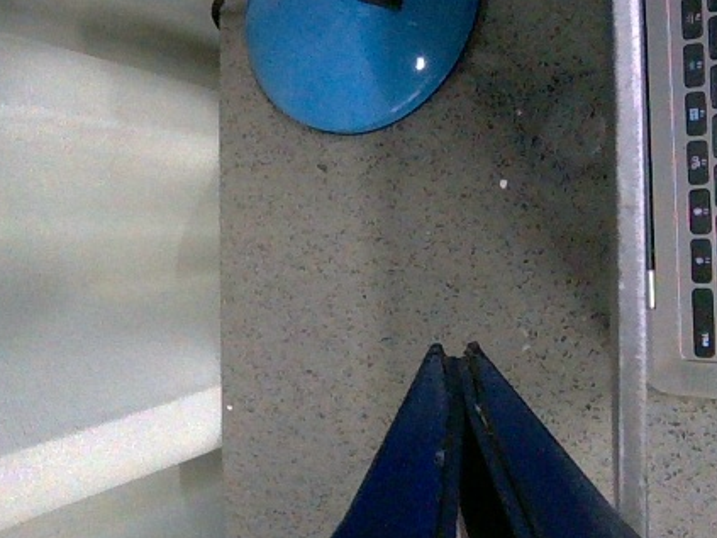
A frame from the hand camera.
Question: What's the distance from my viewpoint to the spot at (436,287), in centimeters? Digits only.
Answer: 32.2

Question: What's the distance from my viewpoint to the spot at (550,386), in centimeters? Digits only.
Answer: 29.3

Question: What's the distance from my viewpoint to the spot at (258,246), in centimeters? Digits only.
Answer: 38.4

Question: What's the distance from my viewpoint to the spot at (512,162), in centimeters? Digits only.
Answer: 29.9

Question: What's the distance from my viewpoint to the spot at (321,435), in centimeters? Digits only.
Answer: 36.4

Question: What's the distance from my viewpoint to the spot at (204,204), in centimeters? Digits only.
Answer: 42.3

